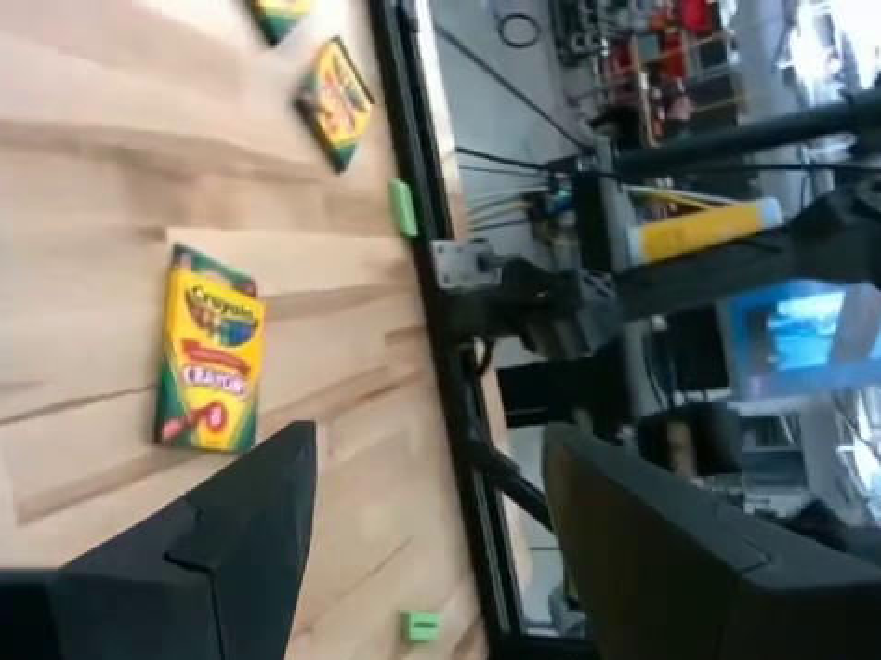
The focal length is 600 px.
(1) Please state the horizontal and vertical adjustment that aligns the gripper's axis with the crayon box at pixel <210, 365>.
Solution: left by 104 mm / down by 74 mm
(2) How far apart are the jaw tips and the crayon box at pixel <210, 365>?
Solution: 252 mm
